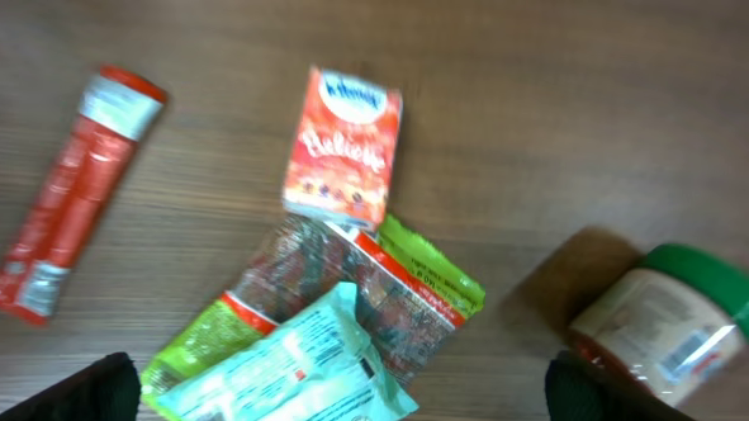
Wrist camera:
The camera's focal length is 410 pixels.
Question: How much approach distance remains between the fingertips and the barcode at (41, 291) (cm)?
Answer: 12.0 centimetres

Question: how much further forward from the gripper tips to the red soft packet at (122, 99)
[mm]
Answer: 151 millimetres

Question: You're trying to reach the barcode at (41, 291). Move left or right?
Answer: left

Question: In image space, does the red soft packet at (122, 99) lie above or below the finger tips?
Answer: above

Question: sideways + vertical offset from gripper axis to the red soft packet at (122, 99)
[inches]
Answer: left: 4.6 inches, up: 1.5 inches

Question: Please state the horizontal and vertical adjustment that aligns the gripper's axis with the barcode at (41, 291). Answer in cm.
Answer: left: 17.1 centimetres, down: 6.0 centimetres

